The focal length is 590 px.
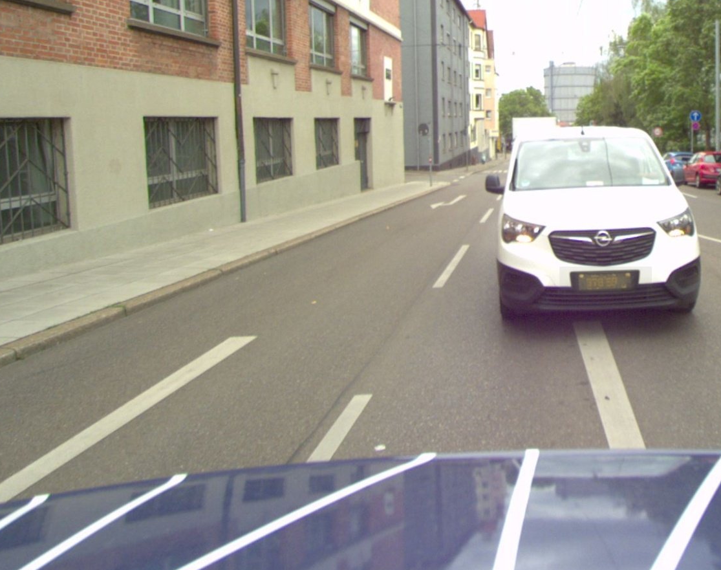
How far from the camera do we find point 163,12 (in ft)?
40.1

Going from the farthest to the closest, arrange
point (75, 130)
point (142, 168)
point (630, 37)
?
point (630, 37)
point (142, 168)
point (75, 130)

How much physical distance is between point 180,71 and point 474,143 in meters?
50.9

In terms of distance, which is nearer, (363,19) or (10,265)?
(10,265)

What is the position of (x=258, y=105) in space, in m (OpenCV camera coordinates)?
(-2.30, -4.19, 14.45)

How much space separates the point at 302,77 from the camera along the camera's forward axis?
1686 cm

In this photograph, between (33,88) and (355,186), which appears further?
(355,186)

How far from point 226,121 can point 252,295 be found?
246 inches

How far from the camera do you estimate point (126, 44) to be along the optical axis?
10.3 meters

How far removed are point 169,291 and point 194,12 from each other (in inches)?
271

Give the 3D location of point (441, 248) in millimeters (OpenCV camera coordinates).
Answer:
(1465, -624, 10615)

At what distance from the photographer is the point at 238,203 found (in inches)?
550

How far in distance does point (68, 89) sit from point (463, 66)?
4596cm

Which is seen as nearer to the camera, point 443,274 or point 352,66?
point 443,274

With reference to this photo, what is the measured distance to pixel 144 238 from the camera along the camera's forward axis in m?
11.2

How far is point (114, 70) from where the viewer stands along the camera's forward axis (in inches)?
399

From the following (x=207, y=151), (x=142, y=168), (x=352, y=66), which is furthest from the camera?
(x=352, y=66)

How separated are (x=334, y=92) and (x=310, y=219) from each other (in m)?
5.97

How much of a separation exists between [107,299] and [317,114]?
36.5ft

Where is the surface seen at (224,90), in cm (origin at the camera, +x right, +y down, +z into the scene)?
(-274, -407, 1303)

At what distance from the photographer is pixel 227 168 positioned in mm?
13459

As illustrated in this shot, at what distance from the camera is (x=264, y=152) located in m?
15.2

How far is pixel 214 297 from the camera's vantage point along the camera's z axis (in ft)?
27.5
